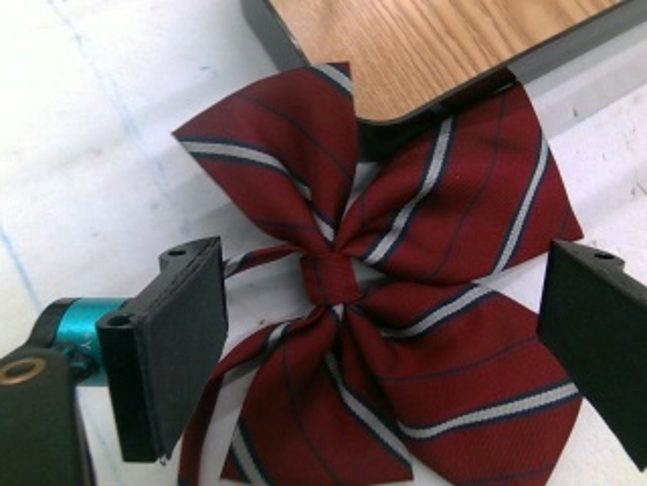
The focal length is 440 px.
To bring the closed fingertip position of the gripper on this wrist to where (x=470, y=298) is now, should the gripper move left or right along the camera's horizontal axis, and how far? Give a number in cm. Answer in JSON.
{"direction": "right", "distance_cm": 3.4}

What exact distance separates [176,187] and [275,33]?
75 millimetres

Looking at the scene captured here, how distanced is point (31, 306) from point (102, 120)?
7.0 cm

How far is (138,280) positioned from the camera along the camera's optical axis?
0.495ft

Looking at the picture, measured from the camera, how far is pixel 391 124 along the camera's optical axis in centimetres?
14.2

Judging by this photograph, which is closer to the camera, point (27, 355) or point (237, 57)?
point (27, 355)

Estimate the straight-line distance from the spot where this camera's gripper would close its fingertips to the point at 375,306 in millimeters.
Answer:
26

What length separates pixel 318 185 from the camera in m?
0.14

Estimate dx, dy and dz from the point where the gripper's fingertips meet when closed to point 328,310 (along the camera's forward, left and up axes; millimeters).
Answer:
(19, 12, -13)

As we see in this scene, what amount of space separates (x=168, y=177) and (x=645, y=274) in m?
0.18

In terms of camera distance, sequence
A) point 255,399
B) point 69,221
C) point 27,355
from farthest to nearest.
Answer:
point 69,221, point 255,399, point 27,355

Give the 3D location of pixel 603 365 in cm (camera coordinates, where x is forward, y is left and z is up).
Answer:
(7.8, -5.2, -2.3)

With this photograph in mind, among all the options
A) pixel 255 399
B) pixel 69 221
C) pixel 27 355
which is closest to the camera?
pixel 27 355

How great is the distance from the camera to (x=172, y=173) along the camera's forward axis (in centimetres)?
16.1

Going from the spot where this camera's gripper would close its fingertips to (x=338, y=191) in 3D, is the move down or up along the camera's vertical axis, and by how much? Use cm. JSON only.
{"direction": "up", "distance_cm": 2.4}

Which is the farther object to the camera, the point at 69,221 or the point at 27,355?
the point at 69,221

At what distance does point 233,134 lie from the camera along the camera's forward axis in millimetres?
133

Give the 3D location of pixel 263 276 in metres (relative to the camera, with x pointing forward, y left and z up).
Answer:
(0.153, 0.020, -0.011)

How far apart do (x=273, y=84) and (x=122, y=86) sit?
70 millimetres

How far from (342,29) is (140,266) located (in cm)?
10.6

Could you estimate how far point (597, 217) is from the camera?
0.536 feet

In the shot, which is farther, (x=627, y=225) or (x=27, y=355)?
(x=627, y=225)

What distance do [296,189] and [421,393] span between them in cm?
7.2

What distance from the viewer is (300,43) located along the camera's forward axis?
0.469 feet

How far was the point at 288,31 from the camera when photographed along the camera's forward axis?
0.14 meters

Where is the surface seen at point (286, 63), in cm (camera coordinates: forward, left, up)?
(17.4, 1.5, 7.1)

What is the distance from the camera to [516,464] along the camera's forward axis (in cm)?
13.3
